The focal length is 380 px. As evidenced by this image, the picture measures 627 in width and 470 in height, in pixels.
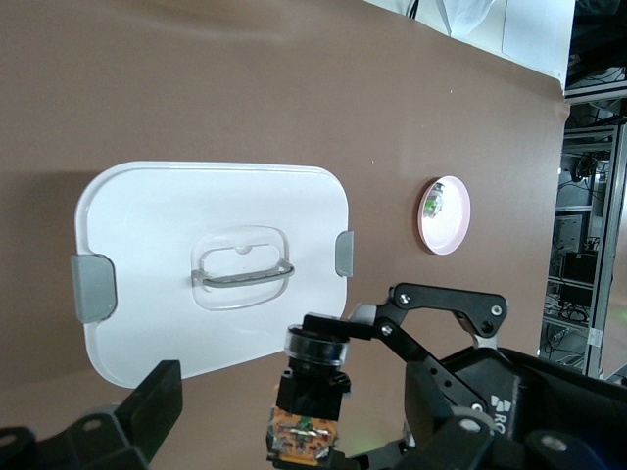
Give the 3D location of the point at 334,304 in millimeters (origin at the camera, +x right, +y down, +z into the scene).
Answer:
(25, 90, 529)

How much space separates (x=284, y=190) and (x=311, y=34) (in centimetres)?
32.8

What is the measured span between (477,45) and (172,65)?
0.733 metres

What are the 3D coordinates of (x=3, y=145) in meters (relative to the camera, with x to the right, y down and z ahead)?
(-0.350, -0.105, 0.421)

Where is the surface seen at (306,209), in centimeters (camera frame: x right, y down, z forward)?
(-1.3, -3.8, 48.3)

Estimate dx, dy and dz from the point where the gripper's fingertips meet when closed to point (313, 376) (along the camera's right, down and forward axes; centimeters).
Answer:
(0.9, 0.5, 2.2)

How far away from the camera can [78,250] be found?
35.2 cm

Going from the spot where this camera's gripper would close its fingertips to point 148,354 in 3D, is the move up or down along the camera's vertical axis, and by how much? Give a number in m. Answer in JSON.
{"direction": "down", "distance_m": 0.058}

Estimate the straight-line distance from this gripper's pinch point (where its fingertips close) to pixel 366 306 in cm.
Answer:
5.4

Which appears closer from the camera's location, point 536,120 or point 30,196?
point 30,196

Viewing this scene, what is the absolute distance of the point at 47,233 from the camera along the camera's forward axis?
45.5 centimetres

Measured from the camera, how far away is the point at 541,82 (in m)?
1.090

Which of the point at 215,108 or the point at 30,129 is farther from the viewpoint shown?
the point at 215,108

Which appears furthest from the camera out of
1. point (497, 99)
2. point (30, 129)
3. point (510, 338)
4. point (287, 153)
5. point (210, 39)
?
point (510, 338)

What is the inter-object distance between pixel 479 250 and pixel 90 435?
1.031 metres

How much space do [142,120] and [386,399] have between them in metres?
0.748

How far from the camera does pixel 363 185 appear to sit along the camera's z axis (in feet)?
2.420

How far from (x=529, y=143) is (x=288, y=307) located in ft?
3.151

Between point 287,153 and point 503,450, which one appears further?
point 287,153

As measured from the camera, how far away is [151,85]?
1.635ft

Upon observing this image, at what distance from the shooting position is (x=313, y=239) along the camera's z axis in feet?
1.622

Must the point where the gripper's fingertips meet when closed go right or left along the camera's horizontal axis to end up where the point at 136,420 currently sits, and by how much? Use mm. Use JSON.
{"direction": "left", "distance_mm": 45}

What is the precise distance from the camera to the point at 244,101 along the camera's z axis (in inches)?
22.66

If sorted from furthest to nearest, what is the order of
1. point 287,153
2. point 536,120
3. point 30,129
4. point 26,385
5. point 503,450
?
point 536,120 > point 287,153 > point 26,385 > point 30,129 > point 503,450

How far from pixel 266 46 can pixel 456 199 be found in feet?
1.795

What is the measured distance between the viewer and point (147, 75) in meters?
0.495

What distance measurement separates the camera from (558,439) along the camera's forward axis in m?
0.096
